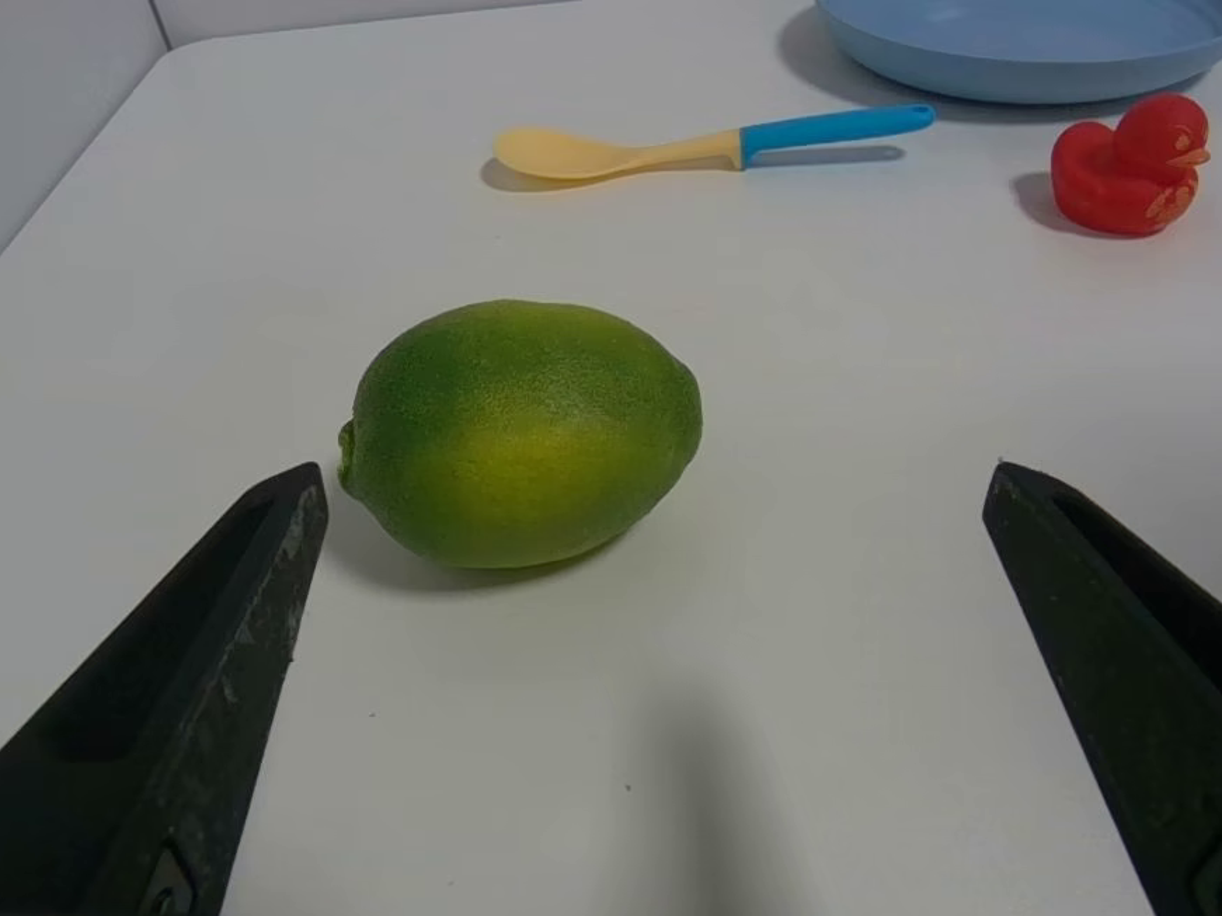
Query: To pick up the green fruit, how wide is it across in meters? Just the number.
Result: 0.084
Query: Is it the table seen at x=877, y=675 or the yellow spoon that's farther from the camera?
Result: yellow spoon
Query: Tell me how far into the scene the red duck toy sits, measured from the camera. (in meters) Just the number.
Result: 0.303
